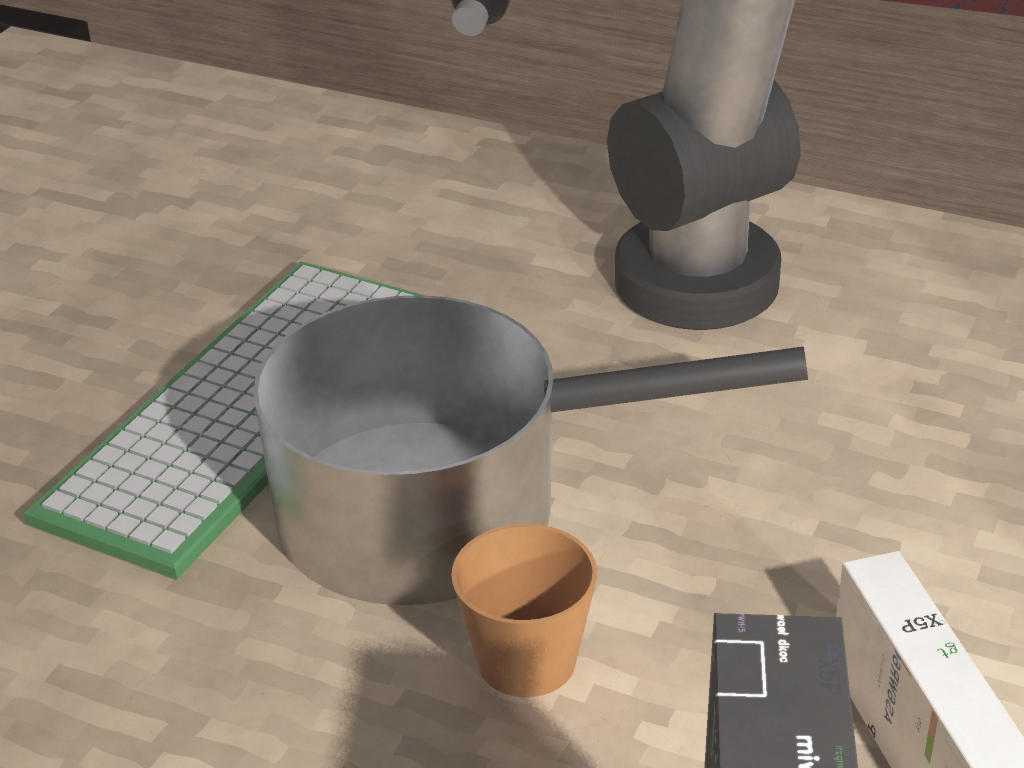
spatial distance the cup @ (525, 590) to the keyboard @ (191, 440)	30.2 centimetres
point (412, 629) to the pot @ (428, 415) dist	21.4 centimetres
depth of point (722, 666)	74.7 centimetres
